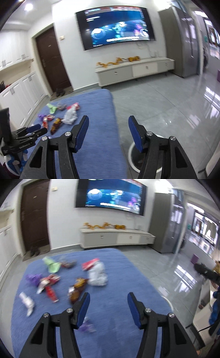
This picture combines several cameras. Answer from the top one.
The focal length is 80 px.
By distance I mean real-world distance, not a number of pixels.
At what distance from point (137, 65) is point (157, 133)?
1.202 m

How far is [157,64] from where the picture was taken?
1.456 m

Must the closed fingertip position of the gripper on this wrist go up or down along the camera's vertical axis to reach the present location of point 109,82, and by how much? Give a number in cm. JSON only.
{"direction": "up", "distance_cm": 28.1}

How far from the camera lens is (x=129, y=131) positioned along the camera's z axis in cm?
76.8

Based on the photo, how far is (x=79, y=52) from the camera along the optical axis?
1.405 metres

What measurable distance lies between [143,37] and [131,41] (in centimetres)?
26.7

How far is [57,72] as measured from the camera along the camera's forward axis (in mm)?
2077

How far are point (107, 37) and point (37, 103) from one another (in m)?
2.264

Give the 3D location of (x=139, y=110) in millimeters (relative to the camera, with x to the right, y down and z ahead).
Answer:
(382, 176, 979)

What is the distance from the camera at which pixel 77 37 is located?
124.9 centimetres

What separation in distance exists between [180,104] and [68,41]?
214.8cm

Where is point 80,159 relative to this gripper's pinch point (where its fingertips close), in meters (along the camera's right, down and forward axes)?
(-0.093, 0.169, 0.078)

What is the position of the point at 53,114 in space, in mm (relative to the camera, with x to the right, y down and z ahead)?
(-366, 120, 465)

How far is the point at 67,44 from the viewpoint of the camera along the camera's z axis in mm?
1289

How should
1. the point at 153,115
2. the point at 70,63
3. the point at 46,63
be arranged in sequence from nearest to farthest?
the point at 153,115, the point at 70,63, the point at 46,63

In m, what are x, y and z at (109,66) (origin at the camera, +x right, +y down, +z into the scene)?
(0.020, -0.548, 1.492)

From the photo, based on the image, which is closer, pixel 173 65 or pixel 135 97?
pixel 135 97

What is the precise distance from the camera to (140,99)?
3.786ft

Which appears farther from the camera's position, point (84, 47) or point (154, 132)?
point (84, 47)

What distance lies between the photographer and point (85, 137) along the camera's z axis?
0.934 ft

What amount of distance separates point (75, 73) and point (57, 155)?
163.2 cm

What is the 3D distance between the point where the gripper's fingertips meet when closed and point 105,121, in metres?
0.222

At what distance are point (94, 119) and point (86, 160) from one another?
19.0 centimetres

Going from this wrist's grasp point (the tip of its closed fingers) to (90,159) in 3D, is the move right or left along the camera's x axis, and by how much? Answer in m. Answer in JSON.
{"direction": "left", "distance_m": 0.058}

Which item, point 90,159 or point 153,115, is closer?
point 90,159

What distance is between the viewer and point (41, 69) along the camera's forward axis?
71.08 inches

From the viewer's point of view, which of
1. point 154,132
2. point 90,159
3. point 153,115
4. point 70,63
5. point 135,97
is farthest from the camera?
point 70,63
